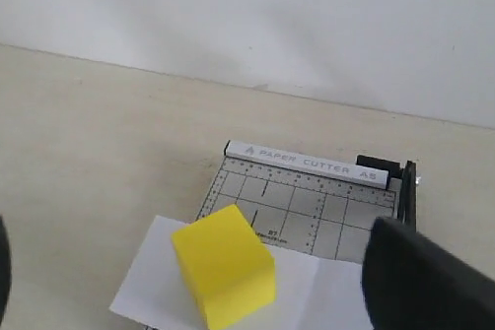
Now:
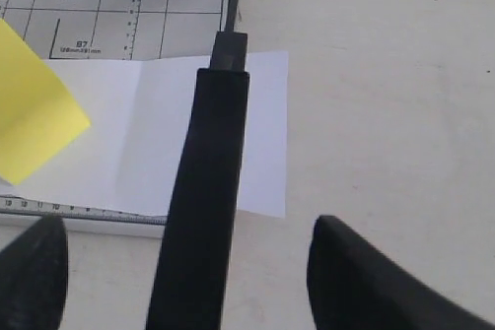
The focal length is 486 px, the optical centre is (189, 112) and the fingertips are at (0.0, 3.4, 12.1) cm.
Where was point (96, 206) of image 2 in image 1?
out of view
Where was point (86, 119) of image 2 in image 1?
[273, 294]
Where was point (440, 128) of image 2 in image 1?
out of view
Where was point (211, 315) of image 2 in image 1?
out of view
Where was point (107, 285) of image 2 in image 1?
out of view
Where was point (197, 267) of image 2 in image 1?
out of view
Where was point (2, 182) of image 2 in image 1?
[202, 329]
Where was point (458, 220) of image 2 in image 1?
out of view
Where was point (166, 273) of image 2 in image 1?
out of view
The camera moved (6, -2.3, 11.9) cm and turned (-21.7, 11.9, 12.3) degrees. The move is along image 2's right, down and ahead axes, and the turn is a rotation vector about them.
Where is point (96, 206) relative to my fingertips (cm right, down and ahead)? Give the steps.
Same point in image 1: out of view, so can't triangulate
Depth by eye ≈ 29.1 cm
Right of the camera = (x - centre x) · depth / focal length = (96 - 189) · 29.1 / 486 = -5.6 cm
Down from the camera = (y - centre y) · depth / focal length = (206 - 112) · 29.1 / 486 = 5.6 cm
From the fingertips = (right, down, depth) - fingertips = (-5.6, 5.6, 29.1) - (0.0, 3.4, 12.1) = (-5.6, 2.2, 17.0) cm
Would closing now pinch that exact spot? no
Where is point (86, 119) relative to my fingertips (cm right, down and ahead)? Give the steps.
Same point in image 1: (273, 294)
Lens distortion: small
Without the rotation = (273, 294) rotated by (21.7, -11.9, -12.3) degrees = (184, 92)
Disparity in x = 184 - 86 = 98 px
Pixels from centre = 184 - 189 = -5 px
Depth = (focal length · move right - pixels from centre · move ahead) / disparity = (486 · 6 - (-5) · 11.9) / 98 = (2916 - (-59.5)) / 98 = 2975.5 / 98 = 30.4 cm
Right of the camera = (x - centre x) · depth / focal length = (86 - 189) · 30.4 / 486 = -6.4 cm
Down from the camera = (y - centre y) · depth / focal length = (119 - 112) · 30.4 / 486 = 0.4 cm
From the fingertips = (right, down, depth) - fingertips = (-6.4, 0.4, 30.4) - (0.0, 3.4, 12.1) = (-6.4, -3.0, 18.3) cm
Would closing now pinch that exact spot? no
